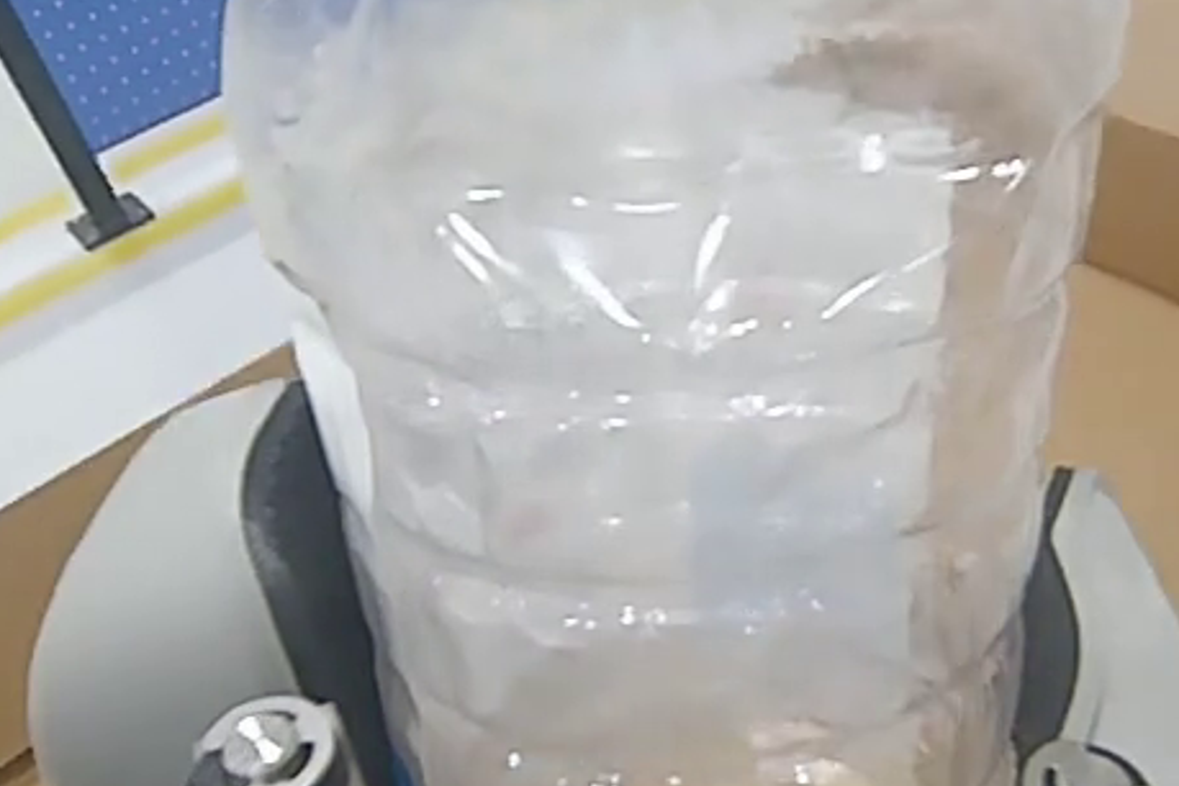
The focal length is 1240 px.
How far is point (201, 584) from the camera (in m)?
0.102
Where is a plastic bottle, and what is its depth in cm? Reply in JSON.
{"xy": [671, 65], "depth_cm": 7.7}
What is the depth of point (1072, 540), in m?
0.117
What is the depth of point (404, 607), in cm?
10.0
